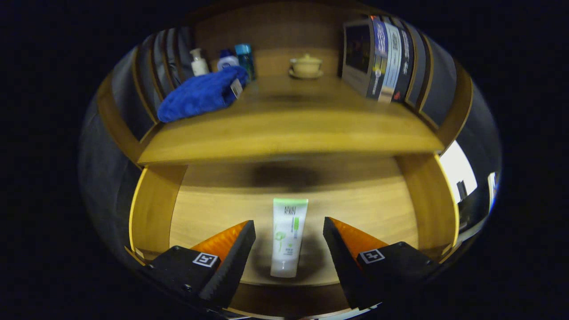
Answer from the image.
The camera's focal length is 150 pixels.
Depth ordering question: pixel (275, 71) in front of the pulled-out wooden drawer near (213, 209) relative to the camera?
no
Next, the distance between the folded blue towel near (200, 94) and the pulled-out wooden drawer near (213, 209). (in millimeters) Digits only.
232
How much further from the lens than the wooden table near (289, 129) is the saucer near (306, 75) in millimeters? Digits only.
116
Depth to the folded blue towel near (200, 94), please. (in millimeters) Digits only.
182
Guess how far pixel (349, 166) is from the lens. (in millimeters) Digits only.
273
For this image, is the camera closer to pixel (295, 60) or not, when compared with pixel (337, 103)?
no
distance from camera to pixel (398, 118) in millimeters? Digits only.
188
From pixel (212, 82), how far is the saucer near (306, 75) in millimeters? Digits only.
218
